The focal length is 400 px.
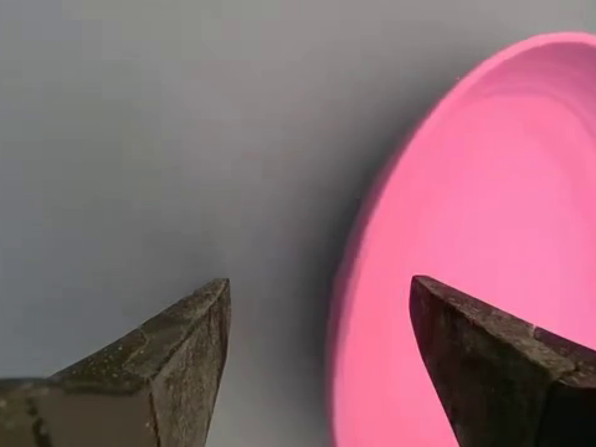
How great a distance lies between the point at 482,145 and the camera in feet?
0.49

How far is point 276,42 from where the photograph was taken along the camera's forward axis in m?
0.11

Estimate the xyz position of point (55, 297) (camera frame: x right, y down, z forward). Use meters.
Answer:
(-0.059, 0.018, 0.095)

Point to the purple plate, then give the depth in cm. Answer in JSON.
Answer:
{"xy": [529, 236], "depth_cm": 17.2}

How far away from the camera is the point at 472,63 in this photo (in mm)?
151

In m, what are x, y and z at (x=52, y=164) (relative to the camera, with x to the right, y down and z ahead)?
(-0.057, -0.014, 0.091)

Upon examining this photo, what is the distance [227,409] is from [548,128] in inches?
6.31

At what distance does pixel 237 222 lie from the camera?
11.6 centimetres

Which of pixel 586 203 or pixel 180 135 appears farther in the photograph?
pixel 586 203

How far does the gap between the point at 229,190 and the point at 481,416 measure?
0.08 metres

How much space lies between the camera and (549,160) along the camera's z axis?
0.17 m

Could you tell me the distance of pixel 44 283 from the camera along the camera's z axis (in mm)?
94

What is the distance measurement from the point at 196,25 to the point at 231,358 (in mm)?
94

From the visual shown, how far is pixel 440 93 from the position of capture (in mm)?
145

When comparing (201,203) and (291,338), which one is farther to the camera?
(291,338)

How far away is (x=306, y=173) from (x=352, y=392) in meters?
0.07

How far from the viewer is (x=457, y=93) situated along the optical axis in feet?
0.39

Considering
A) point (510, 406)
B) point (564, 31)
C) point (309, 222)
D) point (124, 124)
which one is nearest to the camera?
point (510, 406)
